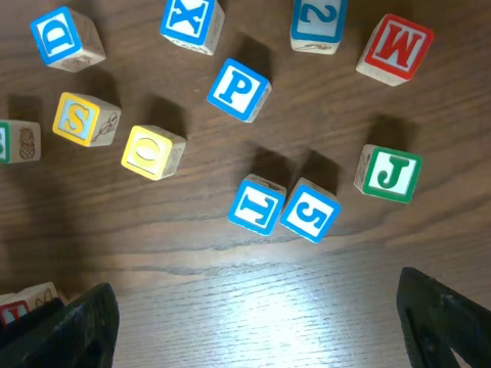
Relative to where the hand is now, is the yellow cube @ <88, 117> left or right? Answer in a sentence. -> To reach the yellow cube @ <88, 117>, the hand has to go left.
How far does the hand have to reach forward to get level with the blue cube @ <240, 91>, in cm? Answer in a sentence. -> Along the tool axis, the blue cube @ <240, 91> sits beyond the tool tip by 14 centimetres.
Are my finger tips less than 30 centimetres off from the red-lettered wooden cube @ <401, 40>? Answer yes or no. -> Yes
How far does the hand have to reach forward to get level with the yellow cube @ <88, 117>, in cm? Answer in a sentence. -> Measured along the approach axis, the fingertips are short of the yellow cube @ <88, 117> by 15 centimetres.
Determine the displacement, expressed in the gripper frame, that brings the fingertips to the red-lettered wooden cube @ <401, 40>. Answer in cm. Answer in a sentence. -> Move 9 centimetres to the right, 7 centimetres up and 13 centimetres forward.
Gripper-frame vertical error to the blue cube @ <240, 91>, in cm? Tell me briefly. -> Move the gripper 4 centimetres up.
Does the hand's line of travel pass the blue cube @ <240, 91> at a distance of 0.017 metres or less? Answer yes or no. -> No
